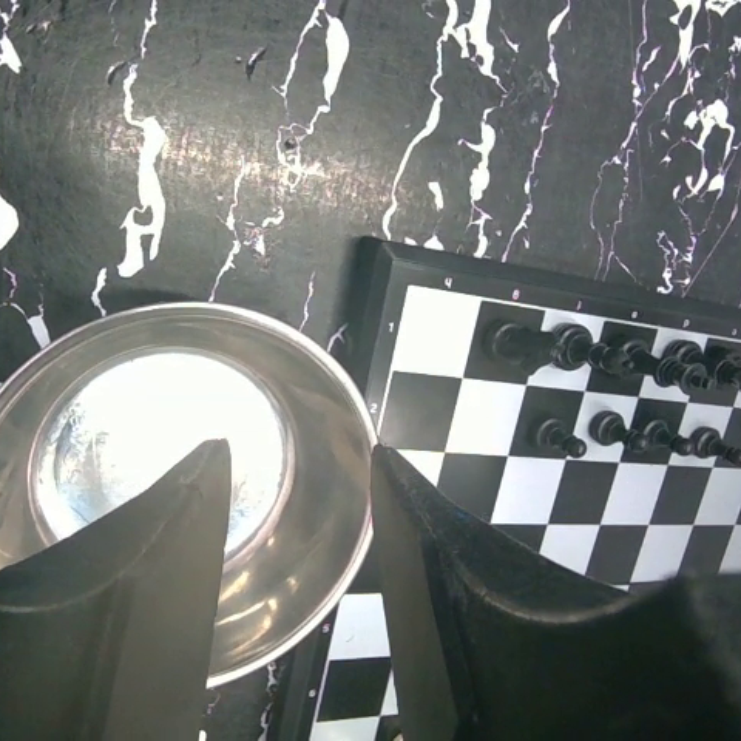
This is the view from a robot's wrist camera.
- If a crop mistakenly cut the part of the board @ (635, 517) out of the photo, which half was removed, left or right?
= right
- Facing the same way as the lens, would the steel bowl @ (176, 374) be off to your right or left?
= left
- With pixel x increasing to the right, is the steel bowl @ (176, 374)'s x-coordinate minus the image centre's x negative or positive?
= negative
